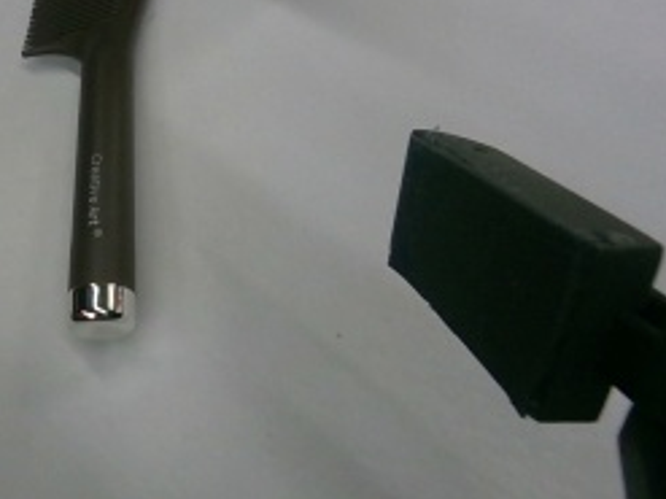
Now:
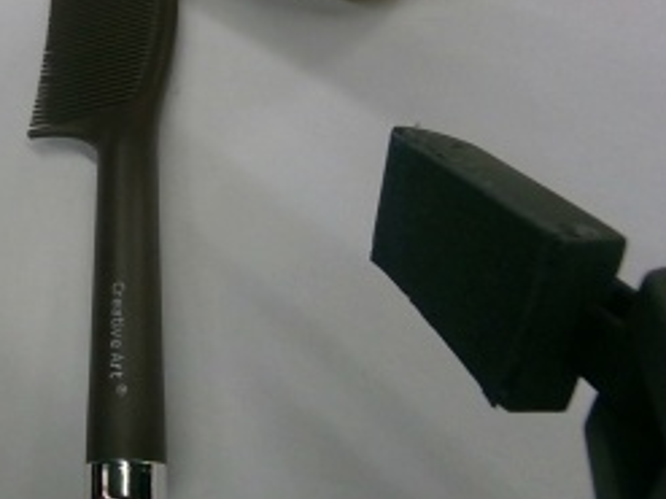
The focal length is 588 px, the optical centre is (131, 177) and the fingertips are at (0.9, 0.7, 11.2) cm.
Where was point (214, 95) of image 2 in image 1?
[183, 17]
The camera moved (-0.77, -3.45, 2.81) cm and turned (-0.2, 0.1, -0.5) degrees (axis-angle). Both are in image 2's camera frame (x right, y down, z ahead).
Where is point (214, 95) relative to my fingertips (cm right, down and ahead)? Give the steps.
In image 1: (183, 17)
Lens distortion: small
With the camera's turn undone = (183, 17) rotated by (0.2, -0.1, 0.5) degrees = (183, 15)
Disparity in y = 15 - 95 = -80 px
Pixels from centre = 15 - 177 = -162 px
Depth = (focal length × move down - pixels from centre × move ahead) / disparity = (588 × (-3.45) - (-162) × 2.81) / (-80) = (-2028.6 - (-455.22)) / (-80) = -1573.38 / (-80) = 19.7 cm
Right of the camera = (x - centre x) × depth / focal length = (214 - 131) × 19.7 / 588 = 2.8 cm
Down from the camera = (y - centre y) × depth / focal length = (95 - 177) × 19.7 / 588 = -2.7 cm
From the fingertips = (right, down, depth) - fingertips = (2.8, -2.7, 19.7) - (0.9, 0.7, 11.2) = (1.9, -3.4, 8.5) cm
If I closed now, would that point be between the fingertips? no
